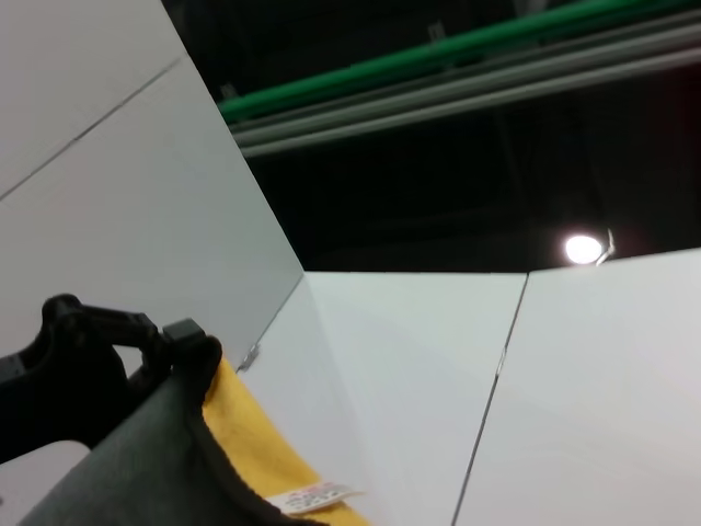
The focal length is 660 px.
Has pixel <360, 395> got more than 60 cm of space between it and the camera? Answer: yes
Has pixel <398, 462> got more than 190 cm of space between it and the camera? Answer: no
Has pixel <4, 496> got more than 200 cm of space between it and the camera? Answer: no
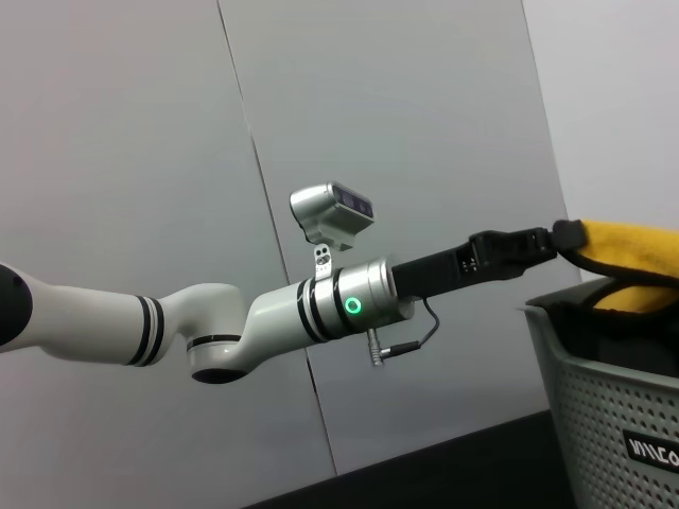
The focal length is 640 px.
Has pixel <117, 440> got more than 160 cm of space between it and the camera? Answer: no
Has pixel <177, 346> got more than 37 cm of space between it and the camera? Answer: yes
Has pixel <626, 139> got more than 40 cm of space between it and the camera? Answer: yes
